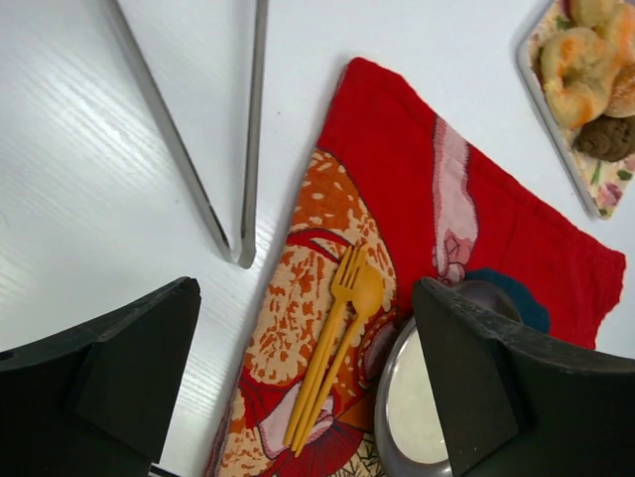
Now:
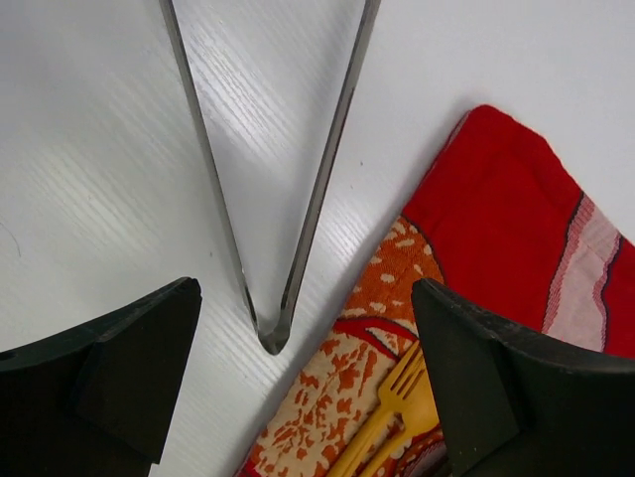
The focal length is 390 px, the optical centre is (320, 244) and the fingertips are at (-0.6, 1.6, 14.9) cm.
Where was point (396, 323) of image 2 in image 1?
[332, 232]
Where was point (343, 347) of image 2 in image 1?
[297, 256]
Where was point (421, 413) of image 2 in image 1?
[366, 299]
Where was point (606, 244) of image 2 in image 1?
[460, 151]
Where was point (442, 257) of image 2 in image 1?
[353, 174]
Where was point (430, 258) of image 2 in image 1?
[344, 176]
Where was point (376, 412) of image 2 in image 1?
[333, 308]
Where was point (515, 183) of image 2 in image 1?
[390, 112]
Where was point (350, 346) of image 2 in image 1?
[302, 255]
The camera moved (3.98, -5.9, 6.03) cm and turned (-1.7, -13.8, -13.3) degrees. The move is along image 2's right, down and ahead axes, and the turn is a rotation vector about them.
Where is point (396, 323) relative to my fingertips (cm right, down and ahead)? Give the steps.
Match in image 1: (332, 232)
Lens distortion: small
Corrected for the turn = (332, 232) rotated by (1.7, 13.8, 13.3) degrees = (432, 234)
Shift in y = 234 - 323 = -89 px
Pixels from centre = 234 - 244 = -10 px
Depth = (focal length * move down - pixels from centre * move ahead) / shift = (390 * (-5.9) - (-10) * 6.03) / (-89) = (-2301 - (-60.3)) / (-89) = -2240.7 / (-89) = 25.2 cm
Right of the camera = (x - centre x) * depth / focal length = (396 - 320) * 25.2 / 390 = 4.9 cm
Down from the camera = (y - centre y) * depth / focal length = (323 - 244) * 25.2 / 390 = 5.1 cm
From the fingertips = (right, down, depth) - fingertips = (4.9, 5.1, 25.2) - (-0.6, 1.6, 14.9) = (5.5, 3.5, 10.3) cm
Is that point where the fingertips would close? no
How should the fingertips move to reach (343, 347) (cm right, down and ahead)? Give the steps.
Match in image 1: (297, 256)
Lens distortion: small
Corrected for the turn = (297, 256) rotated by (1.7, 13.8, 13.3) degrees = (390, 250)
Shift in y = 250 - 347 = -97 px
Pixels from centre = 250 - 244 = 6 px
Depth = (focal length * move down - pixels from centre * move ahead) / shift = (390 * (-5.9) - 6 * 6.03) / (-97) = (-2301 - 36.18) / (-97) = -2337.18 / (-97) = 24.1 cm
Right of the camera = (x - centre x) * depth / focal length = (343 - 320) * 24.1 / 390 = 1.4 cm
Down from the camera = (y - centre y) * depth / focal length = (347 - 244) * 24.1 / 390 = 6.4 cm
From the fingertips = (right, down, depth) - fingertips = (1.4, 6.4, 24.1) - (-0.6, 1.6, 14.9) = (2.0, 4.8, 9.2) cm
Is that point where the fingertips would close? no
